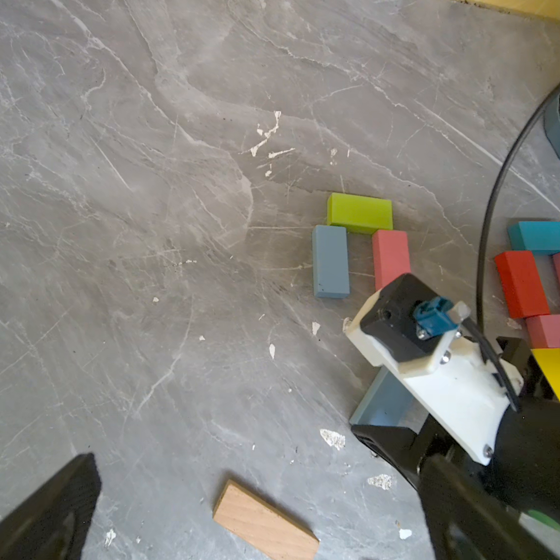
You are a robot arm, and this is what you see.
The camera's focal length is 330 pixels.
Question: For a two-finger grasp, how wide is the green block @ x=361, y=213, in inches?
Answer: Roughly 1.4 in.

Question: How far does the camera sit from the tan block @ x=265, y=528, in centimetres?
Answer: It's about 23.4 cm away.

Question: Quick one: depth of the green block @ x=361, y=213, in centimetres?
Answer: I'd estimate 31.3 cm.

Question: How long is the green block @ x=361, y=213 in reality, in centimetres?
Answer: I make the green block @ x=361, y=213 about 6.4 cm.

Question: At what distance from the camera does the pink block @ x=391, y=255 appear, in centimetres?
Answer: 30.5 cm.

